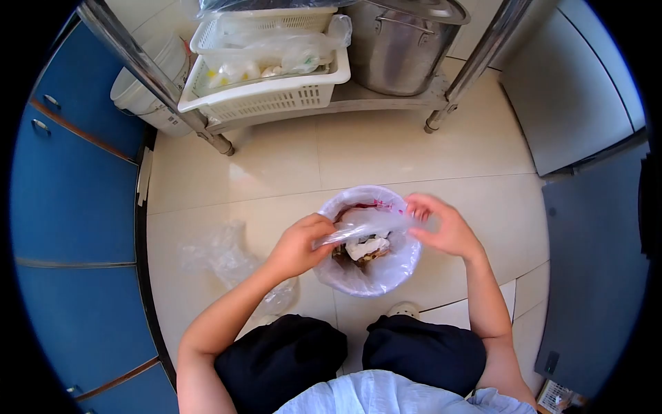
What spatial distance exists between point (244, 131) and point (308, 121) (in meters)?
0.23

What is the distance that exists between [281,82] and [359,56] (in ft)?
0.76

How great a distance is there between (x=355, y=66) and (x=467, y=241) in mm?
464

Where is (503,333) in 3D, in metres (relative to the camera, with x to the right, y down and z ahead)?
(0.288, 0.216, 0.220)

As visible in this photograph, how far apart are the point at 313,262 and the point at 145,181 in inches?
32.10

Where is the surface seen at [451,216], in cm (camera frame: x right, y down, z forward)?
(17.3, 1.5, 27.8)

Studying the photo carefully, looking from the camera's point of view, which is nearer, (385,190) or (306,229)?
(306,229)

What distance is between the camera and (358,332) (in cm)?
54.5

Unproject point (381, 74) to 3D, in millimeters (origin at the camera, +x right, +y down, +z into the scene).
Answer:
(114, -319, 431)

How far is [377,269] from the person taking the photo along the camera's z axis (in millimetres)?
428

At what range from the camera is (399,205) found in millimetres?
407

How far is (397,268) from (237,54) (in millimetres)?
523

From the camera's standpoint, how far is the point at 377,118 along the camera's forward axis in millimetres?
665

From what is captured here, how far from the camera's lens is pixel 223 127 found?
1.539ft

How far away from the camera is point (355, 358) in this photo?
53.2cm

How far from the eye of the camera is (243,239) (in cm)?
59.1

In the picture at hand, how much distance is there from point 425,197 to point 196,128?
54.8 cm

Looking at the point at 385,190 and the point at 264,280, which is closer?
the point at 264,280

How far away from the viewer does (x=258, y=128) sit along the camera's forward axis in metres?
0.65

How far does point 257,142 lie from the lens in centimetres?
66.8
